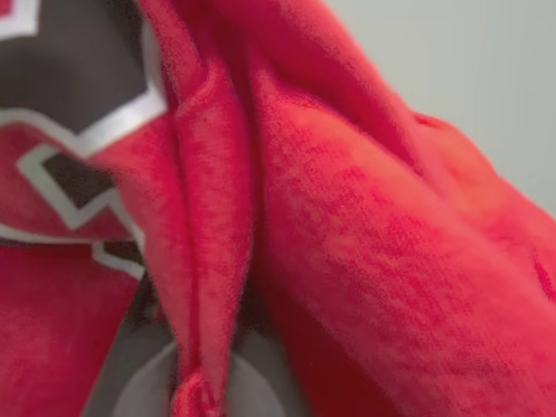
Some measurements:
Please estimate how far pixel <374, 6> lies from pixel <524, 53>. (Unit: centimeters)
I get 16.3 cm.
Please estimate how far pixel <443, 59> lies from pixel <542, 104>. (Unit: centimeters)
I get 11.1 cm.
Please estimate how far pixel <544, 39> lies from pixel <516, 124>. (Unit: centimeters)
I get 9.0 cm.
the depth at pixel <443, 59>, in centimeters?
Roughly 65.9 cm from the viewpoint.
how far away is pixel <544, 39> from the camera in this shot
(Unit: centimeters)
It's roughly 61.3 cm from the lens.
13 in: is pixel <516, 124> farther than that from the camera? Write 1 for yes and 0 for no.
1
